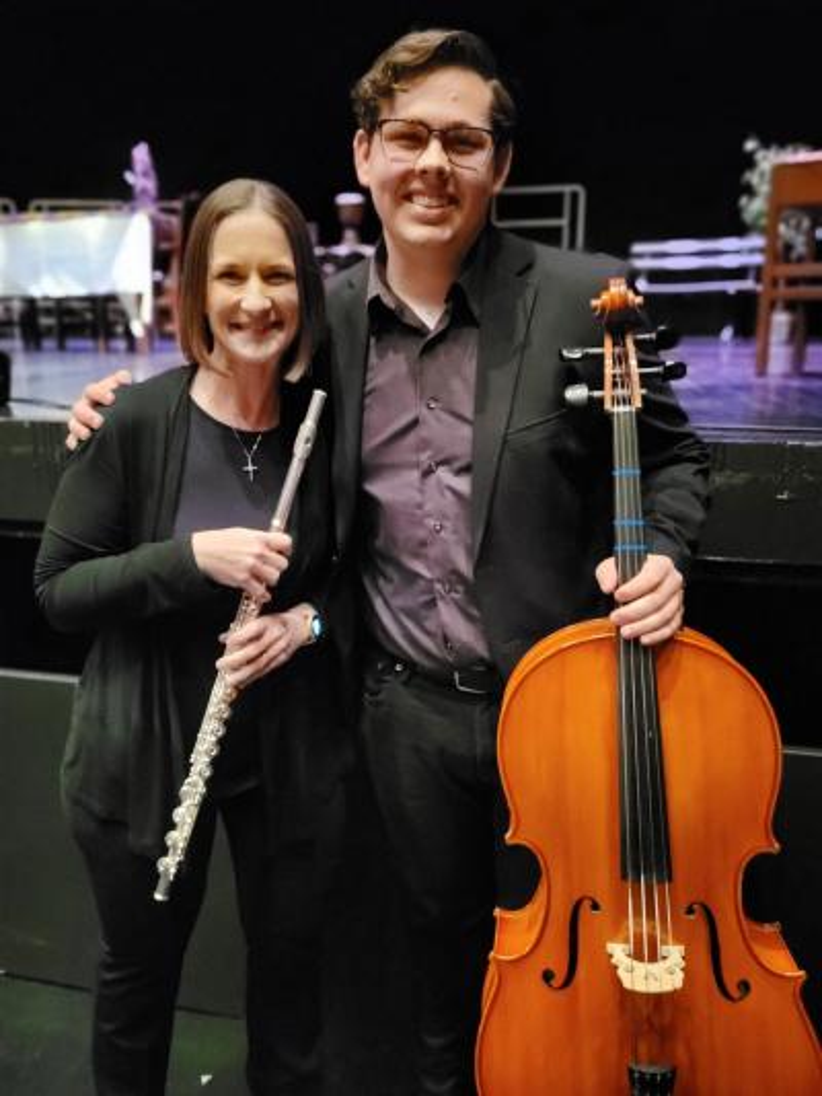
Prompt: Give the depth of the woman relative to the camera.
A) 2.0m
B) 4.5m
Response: A)

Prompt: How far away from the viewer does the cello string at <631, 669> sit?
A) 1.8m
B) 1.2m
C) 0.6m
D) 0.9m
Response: A)

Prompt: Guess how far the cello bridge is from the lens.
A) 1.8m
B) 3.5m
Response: A)

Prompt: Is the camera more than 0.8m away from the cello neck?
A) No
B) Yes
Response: B)

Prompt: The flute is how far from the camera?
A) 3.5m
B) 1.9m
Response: B)

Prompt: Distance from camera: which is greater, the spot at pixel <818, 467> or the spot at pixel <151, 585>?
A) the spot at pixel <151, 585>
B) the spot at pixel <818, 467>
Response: B)

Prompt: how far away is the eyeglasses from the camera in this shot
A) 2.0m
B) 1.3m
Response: A)

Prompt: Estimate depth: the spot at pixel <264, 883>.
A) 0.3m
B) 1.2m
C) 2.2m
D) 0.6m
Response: C)

